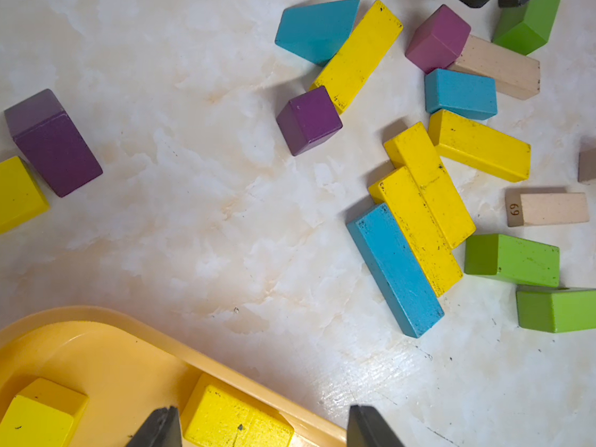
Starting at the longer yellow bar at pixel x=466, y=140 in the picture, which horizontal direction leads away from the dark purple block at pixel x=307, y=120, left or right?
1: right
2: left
1
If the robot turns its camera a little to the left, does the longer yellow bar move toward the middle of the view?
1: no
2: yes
1
